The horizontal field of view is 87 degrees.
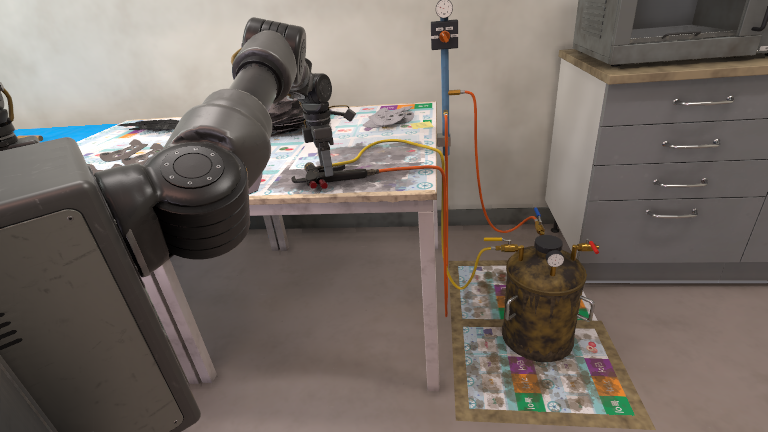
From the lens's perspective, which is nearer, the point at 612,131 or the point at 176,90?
the point at 612,131

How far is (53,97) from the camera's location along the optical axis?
2225 millimetres

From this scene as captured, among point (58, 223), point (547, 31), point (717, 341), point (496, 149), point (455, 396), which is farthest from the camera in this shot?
point (496, 149)

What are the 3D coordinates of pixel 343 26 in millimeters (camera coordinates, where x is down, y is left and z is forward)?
(-877, 187, 1890)

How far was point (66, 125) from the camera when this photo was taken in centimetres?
229.9

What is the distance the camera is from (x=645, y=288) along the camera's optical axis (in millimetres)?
1732

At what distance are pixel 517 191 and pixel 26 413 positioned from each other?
2.163 m

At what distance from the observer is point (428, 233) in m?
1.080

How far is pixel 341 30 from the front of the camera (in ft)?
6.230

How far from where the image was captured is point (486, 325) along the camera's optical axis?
63.93 inches

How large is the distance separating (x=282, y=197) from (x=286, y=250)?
48.56 inches

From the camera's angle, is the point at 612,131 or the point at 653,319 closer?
the point at 612,131

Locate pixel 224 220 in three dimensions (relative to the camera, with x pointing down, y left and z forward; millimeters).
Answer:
(5, 164, 420)

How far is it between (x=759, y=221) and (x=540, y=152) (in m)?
0.888

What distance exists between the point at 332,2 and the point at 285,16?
0.766 feet

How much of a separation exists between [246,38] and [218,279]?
1641 mm

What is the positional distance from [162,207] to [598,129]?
56.97 inches

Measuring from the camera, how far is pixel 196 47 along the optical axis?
2.010m

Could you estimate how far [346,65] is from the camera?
197.3cm

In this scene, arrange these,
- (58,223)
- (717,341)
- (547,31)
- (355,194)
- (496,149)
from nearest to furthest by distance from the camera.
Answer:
(58,223), (355,194), (717,341), (547,31), (496,149)

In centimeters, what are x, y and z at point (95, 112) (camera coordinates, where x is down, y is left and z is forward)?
(-56.8, 158.3, 224.1)

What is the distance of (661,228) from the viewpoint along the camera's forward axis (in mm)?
1562

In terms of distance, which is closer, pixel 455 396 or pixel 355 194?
pixel 355 194
